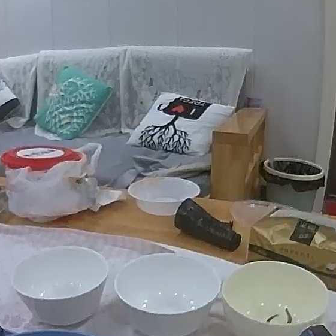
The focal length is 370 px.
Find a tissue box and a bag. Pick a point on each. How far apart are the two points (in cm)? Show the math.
Tissue box: pixel (304, 244), depth ≈ 47.8 cm
Bag: pixel (47, 178), depth ≈ 63.4 cm
Gap in the image plane ≈ 41.0 cm
Depth gap = 63.4 − 47.8 = 15.6 cm
Straight-line distance = √(gap in the image plane² + depth gap²) = √(41.0² + 15.6²) = 43.9 cm
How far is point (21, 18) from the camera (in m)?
2.004
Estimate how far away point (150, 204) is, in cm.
70.1
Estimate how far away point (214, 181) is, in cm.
122.7
